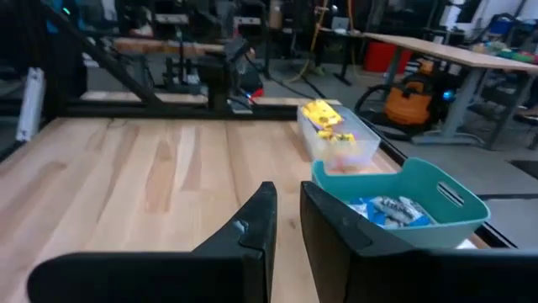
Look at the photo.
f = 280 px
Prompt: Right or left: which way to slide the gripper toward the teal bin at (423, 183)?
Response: Right

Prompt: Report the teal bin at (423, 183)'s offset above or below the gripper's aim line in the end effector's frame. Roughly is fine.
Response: Down 14 centimetres

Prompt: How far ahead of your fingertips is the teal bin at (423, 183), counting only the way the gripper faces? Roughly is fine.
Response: 29 centimetres

